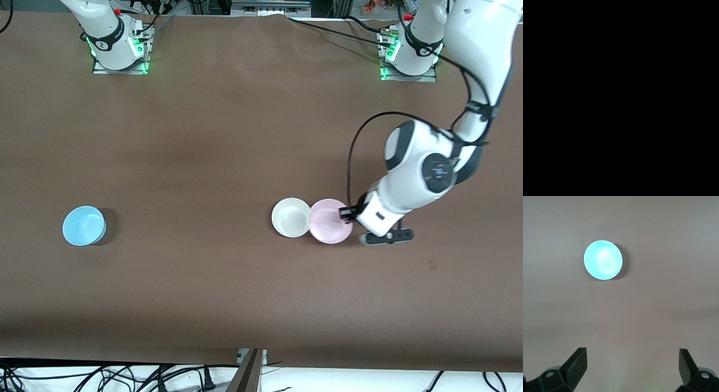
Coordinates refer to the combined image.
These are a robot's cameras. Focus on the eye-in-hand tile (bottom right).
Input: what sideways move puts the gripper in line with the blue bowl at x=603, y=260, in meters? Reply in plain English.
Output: The side offset from the fingertips to the blue bowl at x=603, y=260 works out to 0.125 m to the left.
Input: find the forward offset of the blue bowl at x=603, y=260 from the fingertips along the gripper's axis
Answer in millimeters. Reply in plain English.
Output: Only counting the approach direction, the blue bowl at x=603, y=260 is forward of the fingertip plane by 383 mm.
